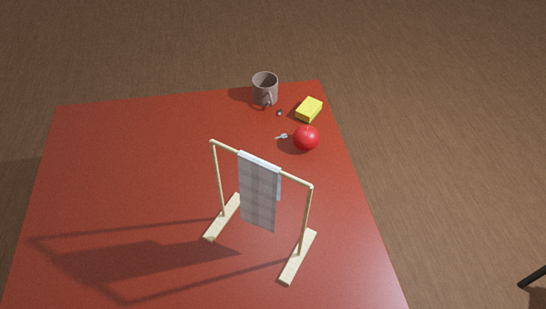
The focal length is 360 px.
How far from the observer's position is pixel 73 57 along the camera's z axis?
8.257ft

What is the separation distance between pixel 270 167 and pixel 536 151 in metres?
2.042

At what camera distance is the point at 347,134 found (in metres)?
2.116

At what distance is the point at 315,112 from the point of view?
3.993 feet

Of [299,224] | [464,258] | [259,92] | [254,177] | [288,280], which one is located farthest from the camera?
[464,258]

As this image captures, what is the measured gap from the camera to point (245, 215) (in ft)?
2.875

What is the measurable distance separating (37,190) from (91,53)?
183.2 centimetres

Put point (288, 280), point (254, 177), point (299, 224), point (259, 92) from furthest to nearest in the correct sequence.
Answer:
point (259, 92) > point (299, 224) > point (288, 280) > point (254, 177)

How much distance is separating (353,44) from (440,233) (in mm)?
1543

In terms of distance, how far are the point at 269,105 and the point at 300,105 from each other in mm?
105

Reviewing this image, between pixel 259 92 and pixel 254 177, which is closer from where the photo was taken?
pixel 254 177

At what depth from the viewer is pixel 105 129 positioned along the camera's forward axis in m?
1.185

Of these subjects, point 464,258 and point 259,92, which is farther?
point 464,258

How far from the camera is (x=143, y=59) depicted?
2520 millimetres

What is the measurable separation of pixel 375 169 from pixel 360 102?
1.752ft

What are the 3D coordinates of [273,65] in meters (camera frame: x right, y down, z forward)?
(0.007, -0.614, 2.507)

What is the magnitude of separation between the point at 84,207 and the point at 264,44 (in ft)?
6.492

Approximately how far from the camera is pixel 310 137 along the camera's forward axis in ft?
3.580

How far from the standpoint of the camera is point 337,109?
224.7cm

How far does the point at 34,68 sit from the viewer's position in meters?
2.433

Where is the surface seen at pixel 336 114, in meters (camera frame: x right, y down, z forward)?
(0.390, -0.247, 2.221)

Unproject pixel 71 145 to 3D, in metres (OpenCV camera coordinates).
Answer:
(-0.636, -0.027, 1.139)
